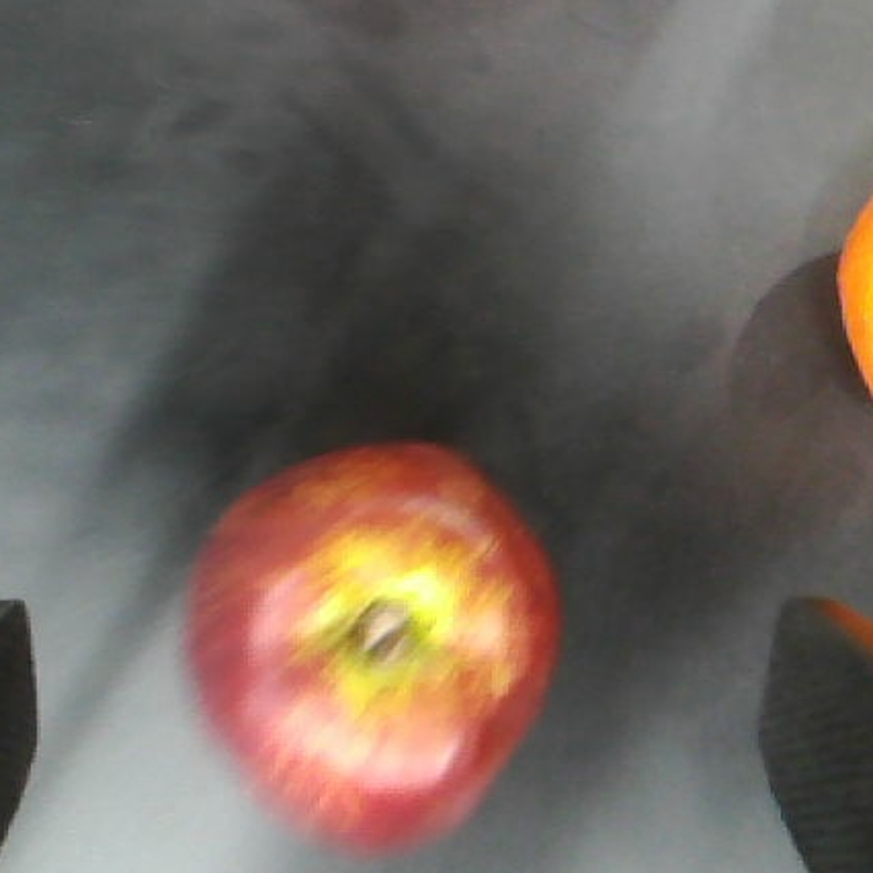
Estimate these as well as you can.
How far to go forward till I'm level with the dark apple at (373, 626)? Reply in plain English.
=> The dark apple at (373, 626) lies ahead of the gripper tips, along the gripper axis, by 4.6 centimeters.
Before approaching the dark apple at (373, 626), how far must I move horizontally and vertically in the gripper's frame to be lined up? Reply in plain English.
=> The in-plane displacement from the gripper axis to the dark apple at (373, 626) amounts to 0.5 centimeters to the left and 2.3 centimeters down.
